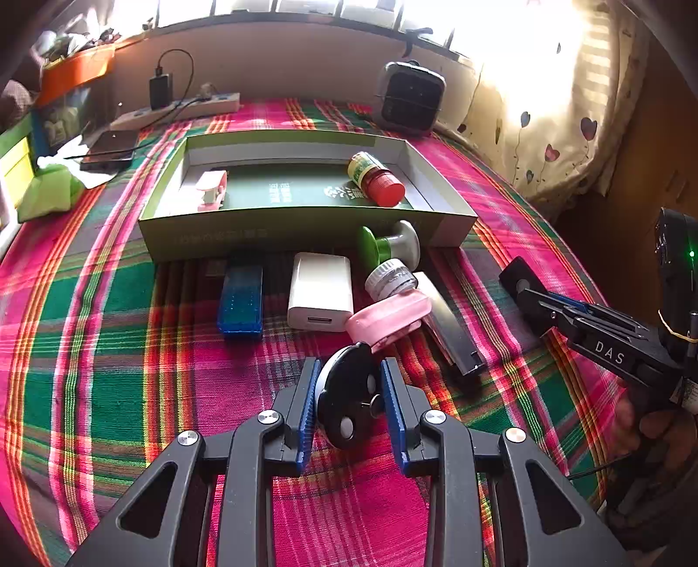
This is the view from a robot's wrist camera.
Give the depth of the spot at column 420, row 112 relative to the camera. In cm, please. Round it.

38 cm

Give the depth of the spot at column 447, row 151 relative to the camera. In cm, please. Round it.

41 cm

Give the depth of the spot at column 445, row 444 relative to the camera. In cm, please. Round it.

6 cm

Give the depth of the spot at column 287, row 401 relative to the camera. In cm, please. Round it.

8 cm

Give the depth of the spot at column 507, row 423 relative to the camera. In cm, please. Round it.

13 cm

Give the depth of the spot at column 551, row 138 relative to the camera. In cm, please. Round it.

44 cm

